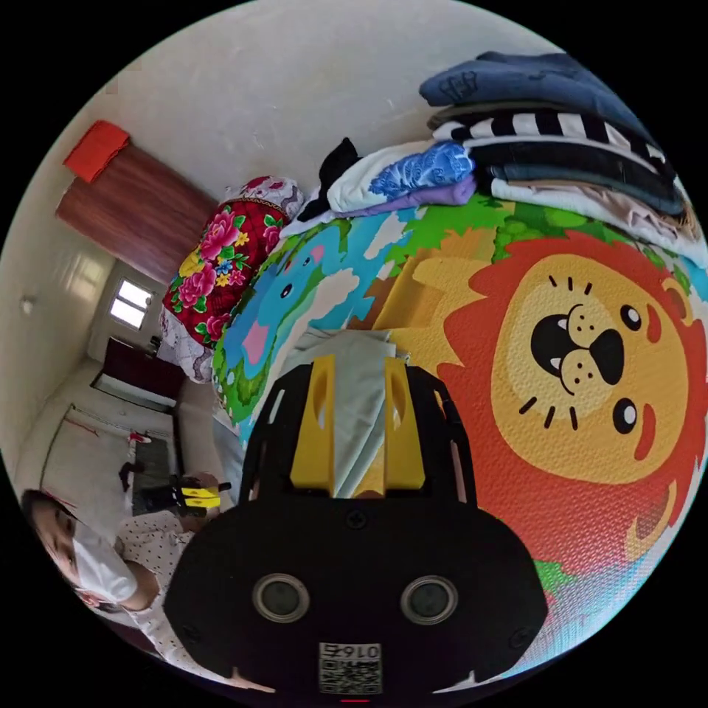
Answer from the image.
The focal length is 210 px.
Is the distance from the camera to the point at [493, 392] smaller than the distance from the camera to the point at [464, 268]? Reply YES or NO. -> YES
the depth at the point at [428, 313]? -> about 30.9 cm
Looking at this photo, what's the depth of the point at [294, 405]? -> about 8.4 cm
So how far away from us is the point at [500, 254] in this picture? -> about 26.2 cm
